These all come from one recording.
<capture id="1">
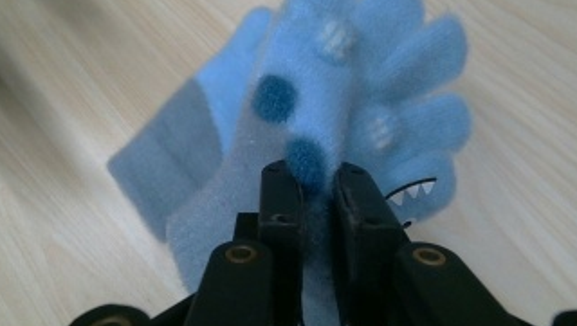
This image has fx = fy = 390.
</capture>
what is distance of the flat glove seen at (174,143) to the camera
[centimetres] The range from the camera to the flat glove seen at (174,143) is 19.8cm.
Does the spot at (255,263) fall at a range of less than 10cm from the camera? yes
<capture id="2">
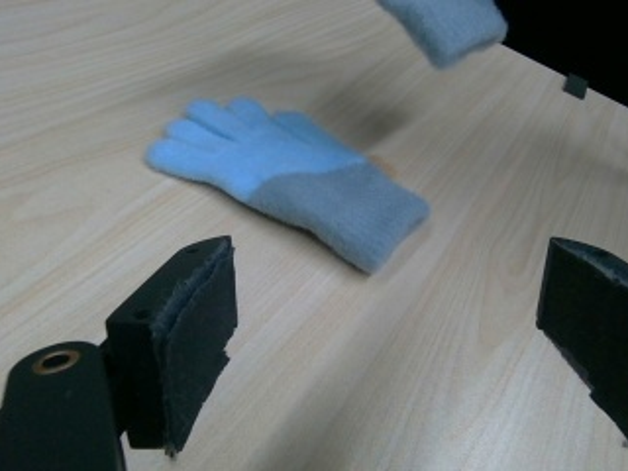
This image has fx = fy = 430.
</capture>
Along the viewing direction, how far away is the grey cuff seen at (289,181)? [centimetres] The grey cuff seen at (289,181) appears at a camera distance of 19.7cm.
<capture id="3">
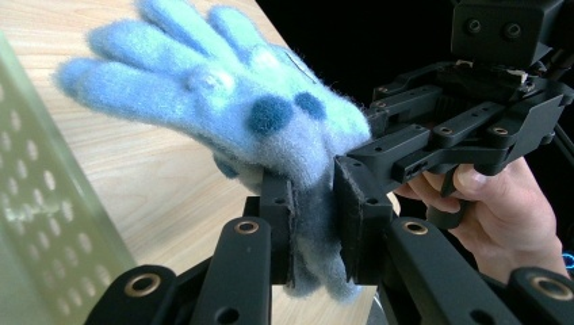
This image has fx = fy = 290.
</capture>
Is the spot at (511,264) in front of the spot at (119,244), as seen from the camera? no
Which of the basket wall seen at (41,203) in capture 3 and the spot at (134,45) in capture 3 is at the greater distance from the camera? Between the basket wall seen at (41,203) in capture 3 and the spot at (134,45) in capture 3, the more distant from the lens is the basket wall seen at (41,203) in capture 3.
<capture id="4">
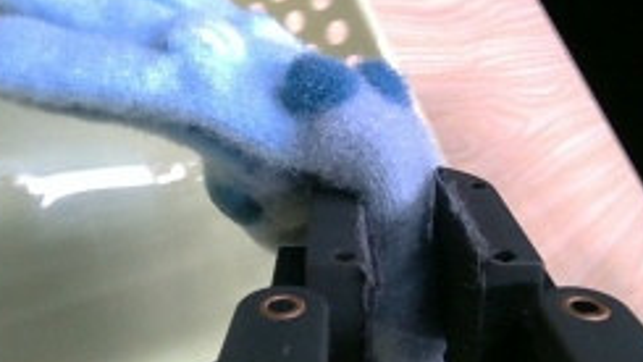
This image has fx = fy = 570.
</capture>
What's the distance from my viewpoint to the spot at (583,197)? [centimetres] The distance from the camera to the spot at (583,197) is 49.0cm.
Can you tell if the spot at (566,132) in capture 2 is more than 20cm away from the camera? yes
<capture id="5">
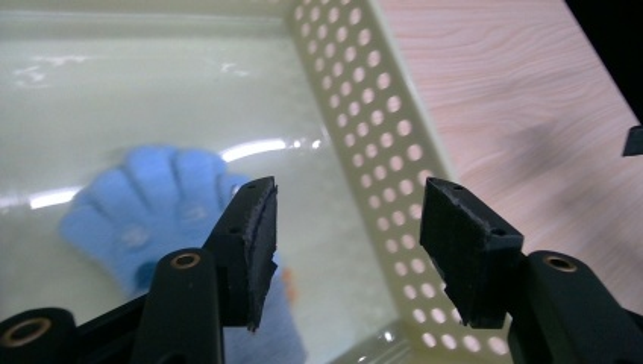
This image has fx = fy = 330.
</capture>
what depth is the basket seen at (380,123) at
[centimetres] Looking through the camera, the basket seen at (380,123) is about 19.9cm away.
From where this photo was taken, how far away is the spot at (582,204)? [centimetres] Seen from the camera, the spot at (582,204) lies at a depth of 35.9cm.
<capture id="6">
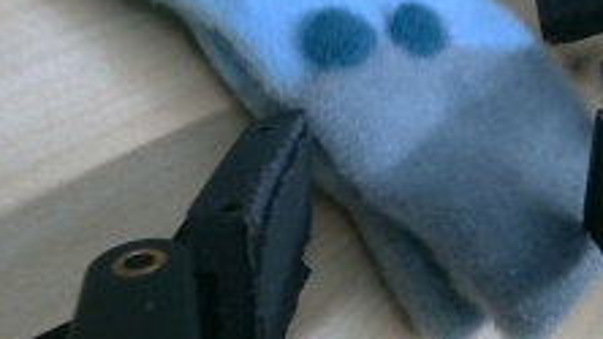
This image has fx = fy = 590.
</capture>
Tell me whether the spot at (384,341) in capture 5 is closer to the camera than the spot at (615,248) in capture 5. yes
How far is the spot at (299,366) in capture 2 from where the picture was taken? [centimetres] Seen from the camera, the spot at (299,366) in capture 2 lies at a depth of 15.5cm.
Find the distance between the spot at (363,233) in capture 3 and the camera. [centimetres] The range from the camera to the spot at (363,233) in capture 3 is 7.2cm.
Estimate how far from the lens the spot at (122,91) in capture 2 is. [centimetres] Looking through the camera, the spot at (122,91) in capture 2 is about 24.1cm away.
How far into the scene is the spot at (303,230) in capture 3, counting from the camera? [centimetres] The depth of the spot at (303,230) in capture 3 is 9.0cm.
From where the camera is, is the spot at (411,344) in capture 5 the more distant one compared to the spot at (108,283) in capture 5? yes
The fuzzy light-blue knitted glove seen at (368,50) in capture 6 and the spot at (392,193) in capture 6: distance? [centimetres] distance from the fuzzy light-blue knitted glove seen at (368,50) in capture 6 to the spot at (392,193) in capture 6 is roughly 2.7cm
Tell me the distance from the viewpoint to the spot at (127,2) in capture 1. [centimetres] The distance from the camera to the spot at (127,2) in capture 1 is 23.1cm.
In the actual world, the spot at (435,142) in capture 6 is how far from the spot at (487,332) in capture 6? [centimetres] The 3D distance between the spot at (435,142) in capture 6 and the spot at (487,332) in capture 6 comes to 5.0cm.
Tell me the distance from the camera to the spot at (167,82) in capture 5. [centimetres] Seen from the camera, the spot at (167,82) in capture 5 lies at a depth of 20.8cm.
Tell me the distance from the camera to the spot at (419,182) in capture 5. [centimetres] Relative to the camera, the spot at (419,182) in capture 5 sits at a depth of 18.3cm.
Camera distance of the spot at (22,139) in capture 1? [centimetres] The distance from the camera to the spot at (22,139) in capture 1 is 22.0cm.
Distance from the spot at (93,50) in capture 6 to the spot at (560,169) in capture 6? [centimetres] In the real scene, the spot at (560,169) in capture 6 and the spot at (93,50) in capture 6 are separated by 9.0cm, point to point.
